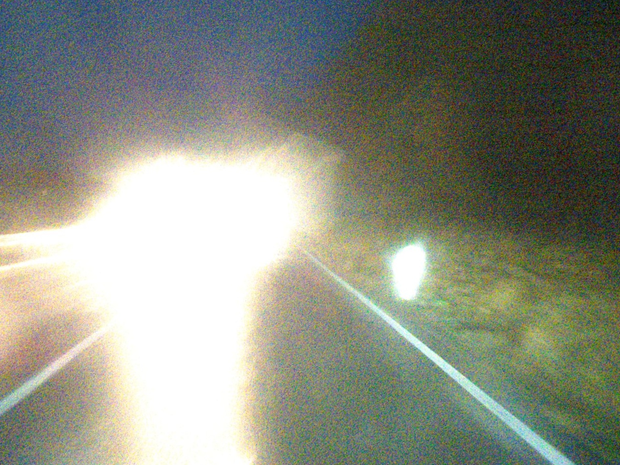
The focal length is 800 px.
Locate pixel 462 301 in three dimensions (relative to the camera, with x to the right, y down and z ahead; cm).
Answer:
(254, 109, 1334)

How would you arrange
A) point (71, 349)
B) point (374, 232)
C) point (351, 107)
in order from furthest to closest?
point (374, 232)
point (351, 107)
point (71, 349)

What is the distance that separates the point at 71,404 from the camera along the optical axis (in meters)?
6.18

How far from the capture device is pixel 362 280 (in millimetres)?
17467

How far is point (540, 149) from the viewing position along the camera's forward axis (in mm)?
26020

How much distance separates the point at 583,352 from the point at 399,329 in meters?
2.27

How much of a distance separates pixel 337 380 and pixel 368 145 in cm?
3569

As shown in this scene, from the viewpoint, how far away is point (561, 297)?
1163cm

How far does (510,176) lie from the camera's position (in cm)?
2796

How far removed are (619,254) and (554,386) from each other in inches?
214

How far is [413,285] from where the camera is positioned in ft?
55.9

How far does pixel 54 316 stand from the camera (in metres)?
11.0

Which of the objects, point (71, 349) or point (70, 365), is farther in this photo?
point (71, 349)

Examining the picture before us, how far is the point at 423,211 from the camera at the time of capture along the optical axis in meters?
34.7

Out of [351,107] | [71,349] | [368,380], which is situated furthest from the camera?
[351,107]

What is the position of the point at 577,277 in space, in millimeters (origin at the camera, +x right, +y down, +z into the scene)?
(4181, 660, 12573)

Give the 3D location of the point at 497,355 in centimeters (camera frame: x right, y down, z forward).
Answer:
(200, 126, 862)

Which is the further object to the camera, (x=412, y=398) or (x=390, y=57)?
(x=390, y=57)

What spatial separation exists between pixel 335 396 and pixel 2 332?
458cm

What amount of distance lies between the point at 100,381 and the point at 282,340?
9.21 feet

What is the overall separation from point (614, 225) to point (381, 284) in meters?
4.73

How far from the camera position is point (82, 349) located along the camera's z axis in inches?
339

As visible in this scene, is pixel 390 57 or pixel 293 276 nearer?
pixel 293 276
